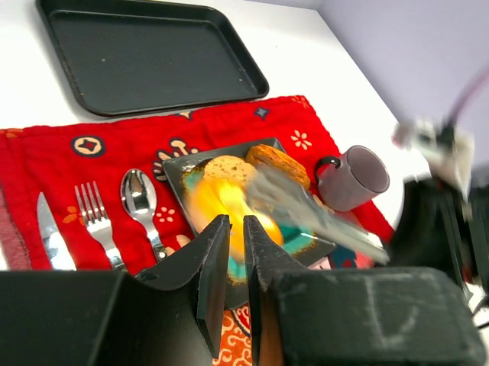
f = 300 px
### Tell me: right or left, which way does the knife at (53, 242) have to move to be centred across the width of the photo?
right

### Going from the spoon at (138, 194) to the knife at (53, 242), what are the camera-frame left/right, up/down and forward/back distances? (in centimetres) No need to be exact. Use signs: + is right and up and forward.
[-7, -5, -5]

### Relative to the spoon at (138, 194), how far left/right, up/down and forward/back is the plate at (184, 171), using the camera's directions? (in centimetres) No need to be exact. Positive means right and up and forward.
[5, 3, 4]

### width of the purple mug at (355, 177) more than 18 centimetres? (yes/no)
No.

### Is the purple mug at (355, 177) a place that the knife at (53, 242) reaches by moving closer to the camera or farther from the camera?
farther

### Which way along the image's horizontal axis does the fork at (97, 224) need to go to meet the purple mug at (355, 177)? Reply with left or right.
right

